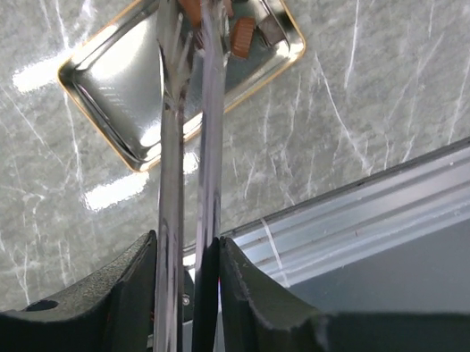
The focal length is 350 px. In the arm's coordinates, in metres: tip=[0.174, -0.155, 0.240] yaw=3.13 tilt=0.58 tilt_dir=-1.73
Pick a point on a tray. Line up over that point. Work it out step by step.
Tray: pixel (111, 77)
Where the gripper would land: (177, 150)
Error right in the picture ≈ -0.064 m
Error up in the picture ≈ 0.072 m
Picture right, in the arm's axes = (cos(yaw), sin(yaw)) = (cos(3.13), sin(3.13)) = (-1.000, 0.012)
Picture up, in the arm's axes = (-sin(yaw), cos(yaw)) = (-0.012, -1.000)
Move = error right * picture right + error up * picture up = -0.064 * (-1.000, 0.012) + 0.072 * (-0.012, -1.000) = (0.063, -0.073) m
Target = tip + move = (0.174, -0.155) + (0.063, -0.073) = (0.237, -0.228) m
Length of the move = sqrt(0.063^2 + (-0.073)^2) = 0.096 m
Already lined up (within 0.02 m)? 0.096 >= 0.02, so no
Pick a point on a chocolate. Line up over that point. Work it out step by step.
Chocolate: pixel (242, 33)
Where the gripper would land: (177, 150)
Error right in the picture ≈ 0.059 m
Error up in the picture ≈ 0.110 m
Picture right, in the arm's axes = (cos(yaw), sin(yaw)) = (cos(3.13), sin(3.13)) = (-1.000, 0.012)
Picture up, in the arm's axes = (-sin(yaw), cos(yaw)) = (-0.012, -1.000)
Move = error right * picture right + error up * picture up = 0.059 * (-1.000, 0.012) + 0.110 * (-0.012, -1.000) = (-0.060, -0.109) m
Target = tip + move = (0.174, -0.155) + (-0.060, -0.109) = (0.114, -0.264) m
Length of the move = sqrt((-0.060)^2 + (-0.109)^2) = 0.124 m
Already lined up (within 0.02 m)? 0.124 >= 0.02, so no
